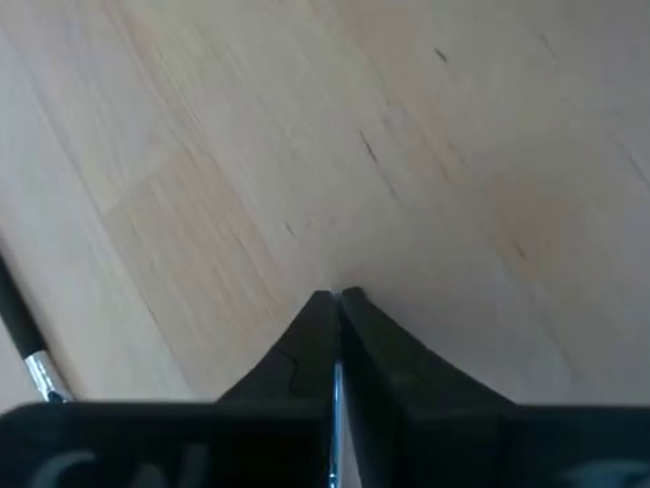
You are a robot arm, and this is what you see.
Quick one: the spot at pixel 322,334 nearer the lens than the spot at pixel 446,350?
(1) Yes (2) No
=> (1) Yes
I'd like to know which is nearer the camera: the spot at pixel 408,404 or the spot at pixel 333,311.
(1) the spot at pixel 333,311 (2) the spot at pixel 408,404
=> (2) the spot at pixel 408,404
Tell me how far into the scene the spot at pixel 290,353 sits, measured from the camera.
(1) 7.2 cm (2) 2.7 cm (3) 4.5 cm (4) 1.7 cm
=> (1) 7.2 cm
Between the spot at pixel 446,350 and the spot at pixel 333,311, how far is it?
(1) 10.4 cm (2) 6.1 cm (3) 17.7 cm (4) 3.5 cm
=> (4) 3.5 cm
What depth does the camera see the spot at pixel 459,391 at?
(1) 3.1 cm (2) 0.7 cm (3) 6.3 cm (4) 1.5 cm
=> (3) 6.3 cm
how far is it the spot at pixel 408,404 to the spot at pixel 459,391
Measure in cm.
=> 0.8 cm
